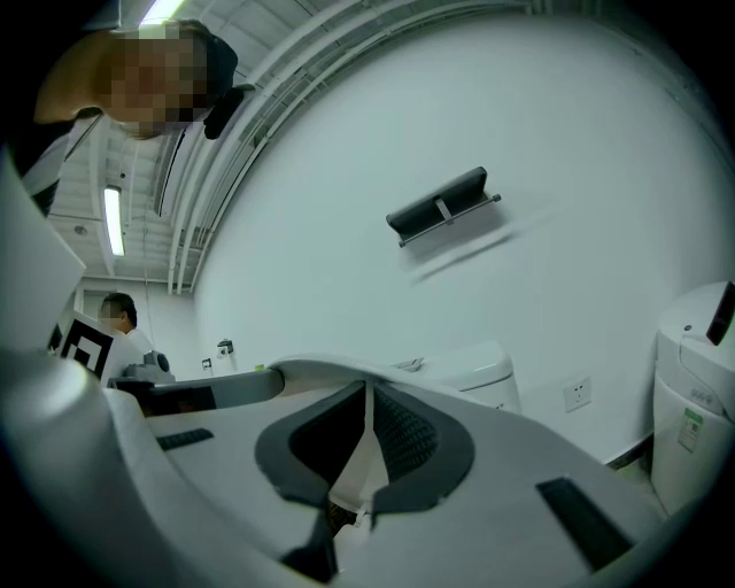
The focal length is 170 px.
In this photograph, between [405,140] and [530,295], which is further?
[405,140]

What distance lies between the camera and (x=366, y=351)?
0.560 m

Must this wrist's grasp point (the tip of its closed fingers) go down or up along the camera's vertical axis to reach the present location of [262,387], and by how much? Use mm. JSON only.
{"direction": "down", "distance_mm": 25}

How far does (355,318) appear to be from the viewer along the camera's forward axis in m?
0.587

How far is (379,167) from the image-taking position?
56.5 cm

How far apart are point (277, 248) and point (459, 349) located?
3.145ft

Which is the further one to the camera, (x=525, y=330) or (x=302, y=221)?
(x=302, y=221)

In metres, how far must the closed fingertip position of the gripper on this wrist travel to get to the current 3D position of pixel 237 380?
0.097

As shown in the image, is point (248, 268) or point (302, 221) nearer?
point (302, 221)

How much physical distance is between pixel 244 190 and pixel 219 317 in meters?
1.284

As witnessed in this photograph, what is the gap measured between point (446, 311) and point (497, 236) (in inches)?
9.67

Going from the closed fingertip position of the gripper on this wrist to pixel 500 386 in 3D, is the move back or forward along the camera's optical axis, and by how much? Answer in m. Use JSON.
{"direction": "forward", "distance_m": 0.069}

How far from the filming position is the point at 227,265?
1.333 metres

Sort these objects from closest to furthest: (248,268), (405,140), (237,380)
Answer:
1. (237,380)
2. (405,140)
3. (248,268)

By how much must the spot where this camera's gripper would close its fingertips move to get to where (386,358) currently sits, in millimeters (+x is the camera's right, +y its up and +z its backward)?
(58, -146, -416)

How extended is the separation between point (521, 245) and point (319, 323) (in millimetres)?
712

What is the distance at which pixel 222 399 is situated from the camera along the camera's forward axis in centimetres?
9.4

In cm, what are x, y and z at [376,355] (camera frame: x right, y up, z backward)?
(2.0, -19.5, -54.2)

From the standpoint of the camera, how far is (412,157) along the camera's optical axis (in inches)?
19.68

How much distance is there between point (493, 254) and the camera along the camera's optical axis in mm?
388

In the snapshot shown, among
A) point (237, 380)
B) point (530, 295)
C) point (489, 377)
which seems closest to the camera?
point (237, 380)

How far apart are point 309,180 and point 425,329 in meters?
0.878

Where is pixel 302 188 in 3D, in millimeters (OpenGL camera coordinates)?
(-353, 557, -795)

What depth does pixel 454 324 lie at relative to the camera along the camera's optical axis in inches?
17.02

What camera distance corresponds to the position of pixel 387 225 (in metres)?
0.540

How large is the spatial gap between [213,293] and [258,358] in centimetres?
135.8

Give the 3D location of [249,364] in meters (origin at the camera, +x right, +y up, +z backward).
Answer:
(-0.853, -0.494, -1.042)
